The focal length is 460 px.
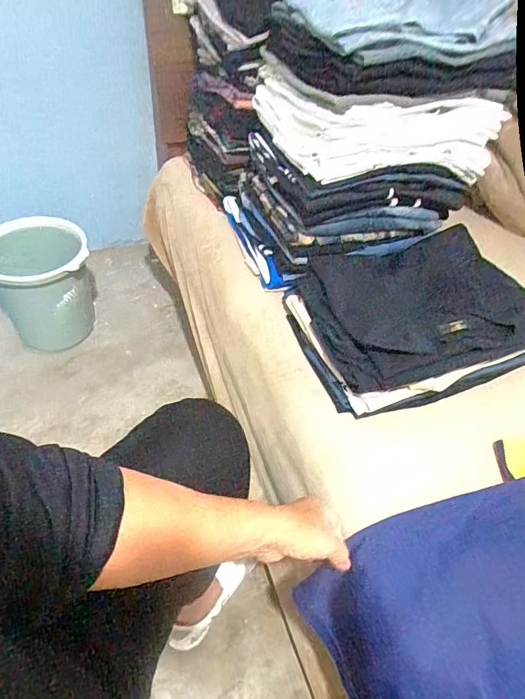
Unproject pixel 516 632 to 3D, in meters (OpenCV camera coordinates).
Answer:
(0.273, 0.305, 0.488)

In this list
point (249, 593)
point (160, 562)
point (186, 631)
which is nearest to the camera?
point (160, 562)

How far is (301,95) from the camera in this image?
65.6cm

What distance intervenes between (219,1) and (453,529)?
39.63 inches

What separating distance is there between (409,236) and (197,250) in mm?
405

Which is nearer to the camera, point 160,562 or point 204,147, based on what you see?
point 160,562

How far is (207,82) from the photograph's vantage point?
87.1cm

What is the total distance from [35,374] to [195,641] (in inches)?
30.15

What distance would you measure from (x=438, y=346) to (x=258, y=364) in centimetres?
27.0

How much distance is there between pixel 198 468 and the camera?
1.713 feet

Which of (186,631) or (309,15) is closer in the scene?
(309,15)

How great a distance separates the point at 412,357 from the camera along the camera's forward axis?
24.09 inches

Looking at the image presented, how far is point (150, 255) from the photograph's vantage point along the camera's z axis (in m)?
1.394

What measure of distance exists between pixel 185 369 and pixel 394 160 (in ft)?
2.173

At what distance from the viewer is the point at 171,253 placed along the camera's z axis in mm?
1036

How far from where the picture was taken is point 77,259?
0.977m

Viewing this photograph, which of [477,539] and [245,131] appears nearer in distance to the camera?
[477,539]

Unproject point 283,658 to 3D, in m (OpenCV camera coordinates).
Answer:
(0.034, 0.515, 0.734)

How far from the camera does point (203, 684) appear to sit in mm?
702

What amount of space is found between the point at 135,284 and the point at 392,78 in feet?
3.074

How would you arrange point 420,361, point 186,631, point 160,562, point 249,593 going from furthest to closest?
point 249,593 → point 186,631 → point 420,361 → point 160,562

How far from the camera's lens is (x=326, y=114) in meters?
0.626

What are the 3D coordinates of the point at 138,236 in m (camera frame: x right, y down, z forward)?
(-0.392, -0.356, 1.440)
